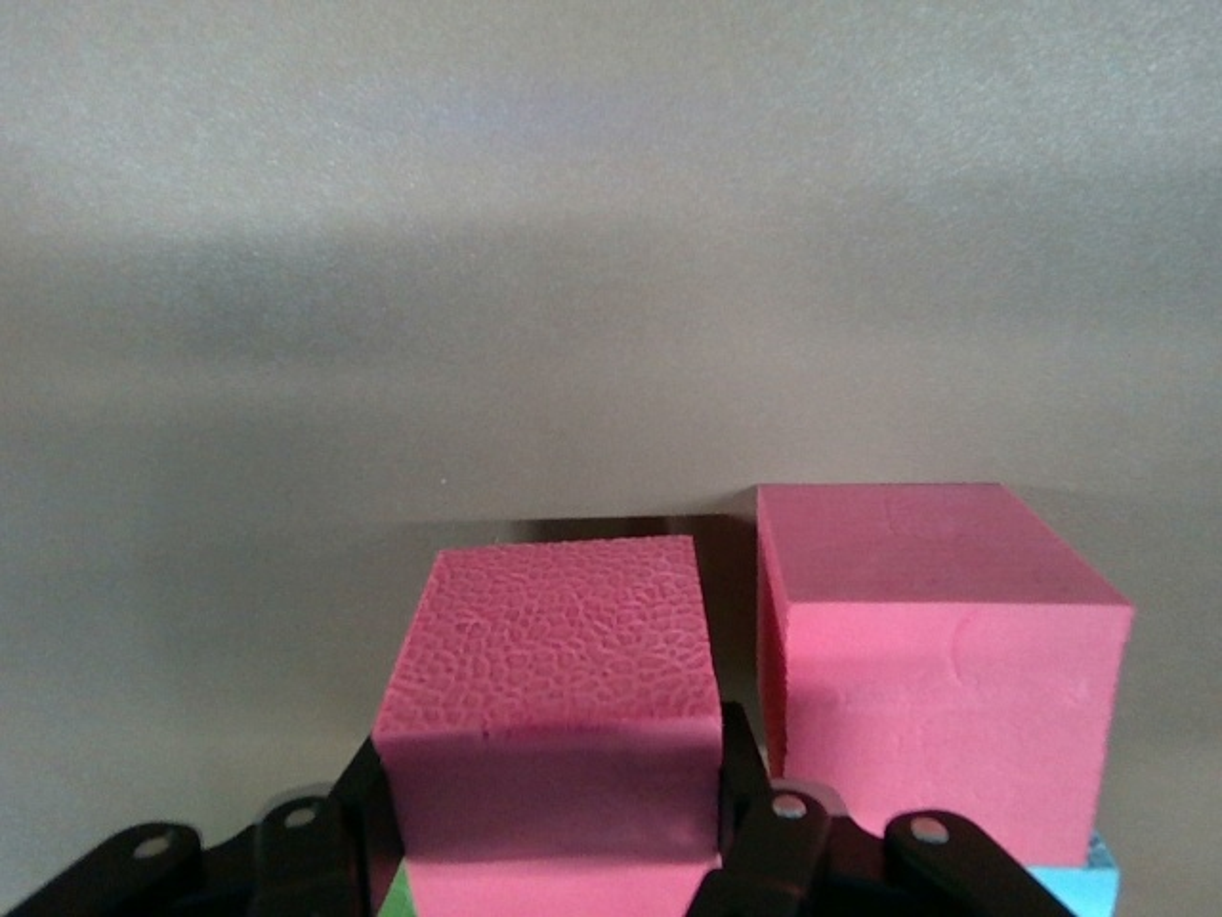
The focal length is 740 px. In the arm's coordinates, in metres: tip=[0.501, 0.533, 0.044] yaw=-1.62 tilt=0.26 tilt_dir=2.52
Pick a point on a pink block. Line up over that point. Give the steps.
Pink block: pixel (548, 725)
Going straight down, the gripper lands at: (566, 730)
Offset right in the image: about 0.004 m
Offset up in the image: about 0.026 m
Image right, in the arm's axes = (cos(yaw), sin(yaw)) = (cos(-1.62), sin(-1.62)) = (-0.049, -0.999)
Image up, in the arm's axes = (-sin(yaw), cos(yaw)) = (0.999, -0.049)
Move = offset right * image right + offset up * image up = 0.004 * (-0.049, -0.999) + 0.026 * (0.999, -0.049) = (0.026, -0.005) m
Goal = tip + move = (0.501, 0.533) + (0.026, -0.005) = (0.527, 0.528) m
Length of the move = sqrt(0.026^2 + (-0.005)^2) = 0.026 m
Already lined up (within 0.02 m)? 0.026 >= 0.02, so no
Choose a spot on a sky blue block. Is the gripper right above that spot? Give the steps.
Sky blue block: pixel (1089, 889)
Going straight down, the gripper lands at: (566, 730)
Offset right in the image: about 0.108 m
Offset up in the image: about -0.022 m
Image right, in the arm's axes = (cos(yaw), sin(yaw)) = (cos(-1.62), sin(-1.62)) = (-0.049, -0.999)
Image up, in the arm's axes = (-sin(yaw), cos(yaw)) = (0.999, -0.049)
Move = offset right * image right + offset up * image up = 0.108 * (-0.049, -0.999) + (-0.022) * (0.999, -0.049) = (-0.027, -0.107) m
Goal = tip + move = (0.501, 0.533) + (-0.027, -0.107) = (0.474, 0.426) m
Length of the move = sqrt((-0.027)^2 + (-0.107)^2) = 0.110 m
Lined up (within 0.02 m)? 0.110 >= 0.02, so no
